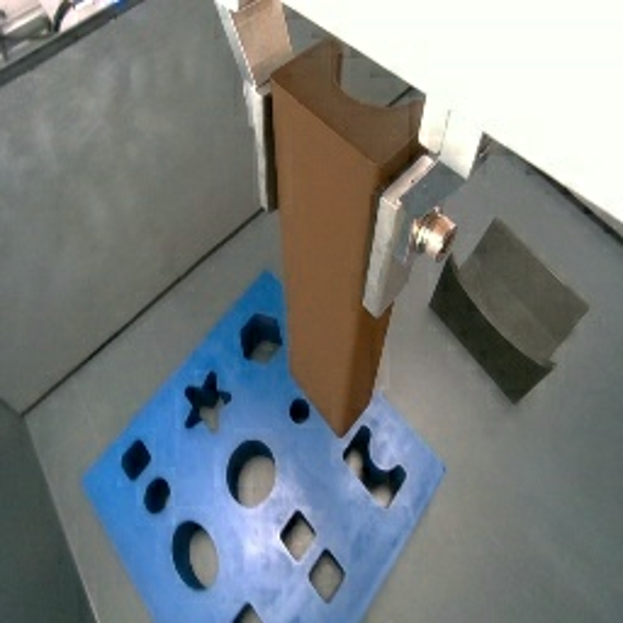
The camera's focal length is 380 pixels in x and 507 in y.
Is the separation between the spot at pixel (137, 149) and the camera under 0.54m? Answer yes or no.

yes

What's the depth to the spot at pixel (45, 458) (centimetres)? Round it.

roughly 39cm

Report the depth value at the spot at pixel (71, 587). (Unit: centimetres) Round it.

roughly 34cm

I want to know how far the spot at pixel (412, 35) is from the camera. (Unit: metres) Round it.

roughly 0.08m

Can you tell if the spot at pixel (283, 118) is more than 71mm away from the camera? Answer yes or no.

yes

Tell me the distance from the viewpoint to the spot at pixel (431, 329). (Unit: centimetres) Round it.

roughly 43cm

